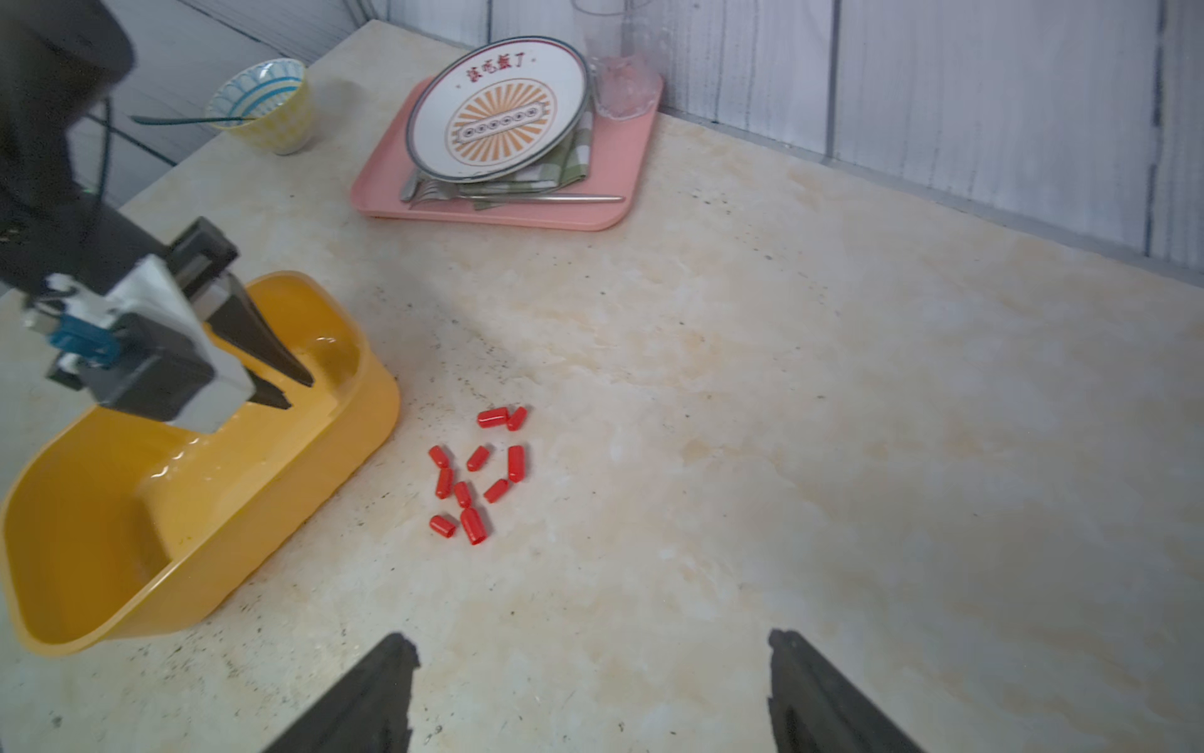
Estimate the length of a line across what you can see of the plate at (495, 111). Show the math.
Real size ≈ 19.8 cm
Opposite edges: (407, 148), (587, 70)
Size in the image = √((587 − 407)² + (148 − 70)²) = 196 px
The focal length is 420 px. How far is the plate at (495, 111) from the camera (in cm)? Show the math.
Distance = focal length × real size / size in the image = 420 × 19.8 / 196 = 42.4 cm
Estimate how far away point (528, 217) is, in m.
0.398
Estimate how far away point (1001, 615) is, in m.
0.227
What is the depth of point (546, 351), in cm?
34.1
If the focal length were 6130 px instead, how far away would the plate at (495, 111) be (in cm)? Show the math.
Distance = focal length × real size / size in the image = 6130 × 19.8 / 196 = 619.3 cm
